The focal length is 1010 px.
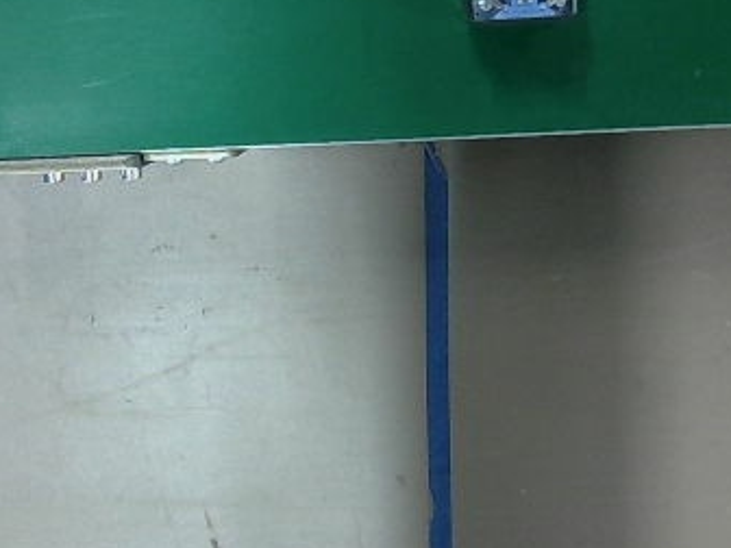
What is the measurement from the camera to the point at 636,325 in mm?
437

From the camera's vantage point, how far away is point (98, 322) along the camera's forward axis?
439mm

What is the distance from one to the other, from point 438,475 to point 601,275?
11.4cm

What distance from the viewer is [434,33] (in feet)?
1.13

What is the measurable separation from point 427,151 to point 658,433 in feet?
0.53

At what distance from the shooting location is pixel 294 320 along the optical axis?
438 mm

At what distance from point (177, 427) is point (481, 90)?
8.15 inches

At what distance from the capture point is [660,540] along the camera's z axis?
0.46 m

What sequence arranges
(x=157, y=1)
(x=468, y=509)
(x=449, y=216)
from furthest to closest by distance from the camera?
(x=468, y=509) → (x=449, y=216) → (x=157, y=1)

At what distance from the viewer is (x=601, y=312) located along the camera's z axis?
1.432 feet

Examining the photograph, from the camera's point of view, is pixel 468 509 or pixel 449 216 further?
pixel 468 509

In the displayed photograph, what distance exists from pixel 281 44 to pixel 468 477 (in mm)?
214

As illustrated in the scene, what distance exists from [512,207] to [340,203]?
0.239 ft

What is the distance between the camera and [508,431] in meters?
0.45

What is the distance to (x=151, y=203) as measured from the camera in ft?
1.40

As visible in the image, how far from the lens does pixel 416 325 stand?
0.44 m

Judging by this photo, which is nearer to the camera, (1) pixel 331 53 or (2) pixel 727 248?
(1) pixel 331 53

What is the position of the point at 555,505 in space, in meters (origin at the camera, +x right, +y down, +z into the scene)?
(0.085, 0.103, 0.455)

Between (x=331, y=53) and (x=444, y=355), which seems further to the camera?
(x=444, y=355)

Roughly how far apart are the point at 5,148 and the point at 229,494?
0.616ft

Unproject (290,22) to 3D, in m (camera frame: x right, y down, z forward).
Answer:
(-0.026, -0.087, 0.344)

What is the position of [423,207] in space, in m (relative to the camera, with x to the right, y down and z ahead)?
(0.024, -0.028, 0.428)

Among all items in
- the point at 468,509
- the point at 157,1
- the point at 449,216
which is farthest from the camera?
the point at 468,509
